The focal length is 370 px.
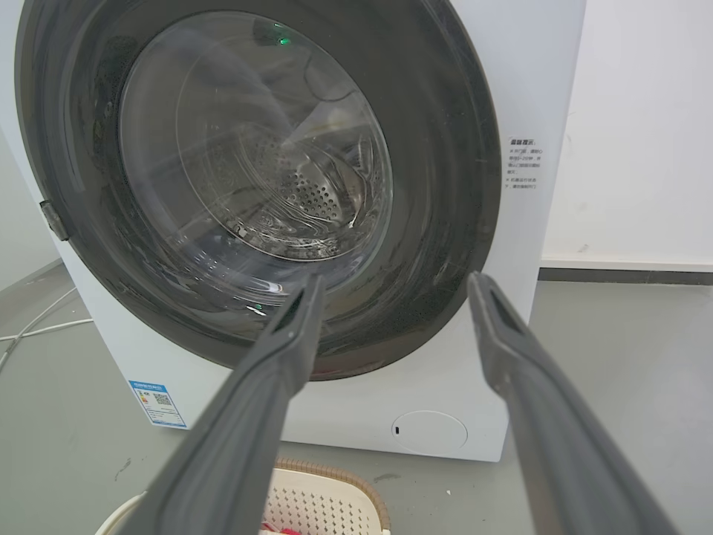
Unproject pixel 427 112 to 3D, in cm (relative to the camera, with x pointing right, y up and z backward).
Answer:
(5.7, 12.8, -29.5)

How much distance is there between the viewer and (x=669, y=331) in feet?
2.63

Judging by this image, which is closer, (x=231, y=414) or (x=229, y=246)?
(x=231, y=414)

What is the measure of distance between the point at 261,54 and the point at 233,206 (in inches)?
7.32

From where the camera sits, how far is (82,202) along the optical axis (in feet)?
1.41

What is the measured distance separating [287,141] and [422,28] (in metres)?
0.20

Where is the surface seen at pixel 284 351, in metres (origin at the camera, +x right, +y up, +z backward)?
(-0.017, -0.020, -0.089)

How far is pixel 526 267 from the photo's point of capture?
0.38 m

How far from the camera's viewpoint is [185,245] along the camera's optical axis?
1.555 feet

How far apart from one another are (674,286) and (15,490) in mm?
1549

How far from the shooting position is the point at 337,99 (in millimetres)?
357

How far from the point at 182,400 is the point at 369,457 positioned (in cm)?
32.9

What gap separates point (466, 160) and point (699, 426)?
711 millimetres

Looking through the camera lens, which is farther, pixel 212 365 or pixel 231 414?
pixel 212 365

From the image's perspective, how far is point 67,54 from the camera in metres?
0.35

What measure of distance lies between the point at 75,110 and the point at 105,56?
0.07 metres

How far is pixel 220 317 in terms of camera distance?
0.48 meters

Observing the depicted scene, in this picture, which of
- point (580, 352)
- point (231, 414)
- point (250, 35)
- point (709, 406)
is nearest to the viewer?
point (231, 414)

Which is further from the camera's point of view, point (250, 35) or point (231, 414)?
point (250, 35)

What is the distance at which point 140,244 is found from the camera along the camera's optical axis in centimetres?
45.9

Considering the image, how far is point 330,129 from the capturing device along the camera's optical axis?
38.4 cm

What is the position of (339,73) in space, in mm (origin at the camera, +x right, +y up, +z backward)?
(-17, 178, -334)

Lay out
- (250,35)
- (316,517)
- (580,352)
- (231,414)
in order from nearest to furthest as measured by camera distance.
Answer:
(231,414) < (250,35) < (316,517) < (580,352)
